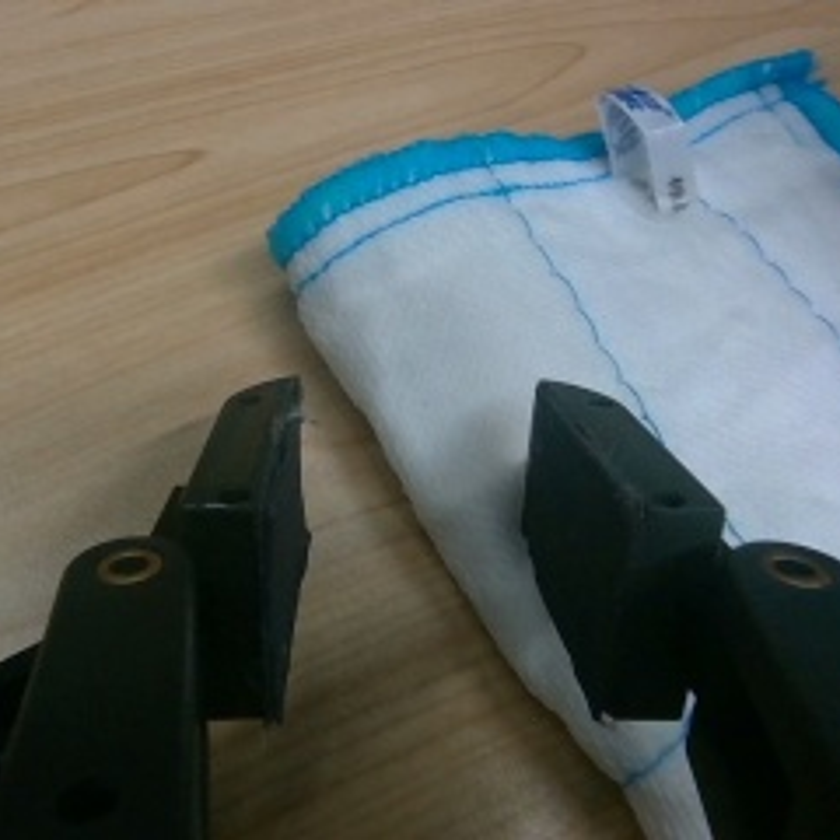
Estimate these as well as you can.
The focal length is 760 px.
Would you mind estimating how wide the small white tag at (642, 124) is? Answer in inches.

0.5 inches.

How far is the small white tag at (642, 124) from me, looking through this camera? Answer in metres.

0.123 metres.

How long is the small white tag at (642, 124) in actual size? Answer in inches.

0.8 inches.

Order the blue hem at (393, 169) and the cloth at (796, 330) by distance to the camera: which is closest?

The blue hem.

